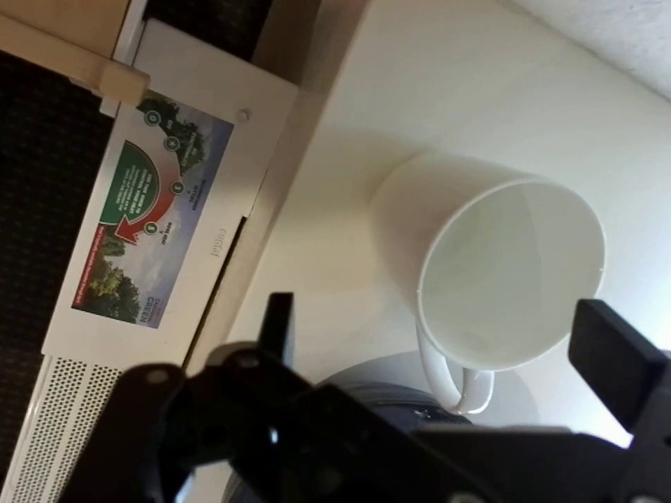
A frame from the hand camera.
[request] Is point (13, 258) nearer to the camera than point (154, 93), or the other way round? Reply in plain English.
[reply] Point (154, 93), I think.
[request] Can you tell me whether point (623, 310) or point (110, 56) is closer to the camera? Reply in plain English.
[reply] Point (110, 56) is nearer the lens.
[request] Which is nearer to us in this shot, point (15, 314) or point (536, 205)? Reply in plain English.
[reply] Pretty sure it's point (536, 205).
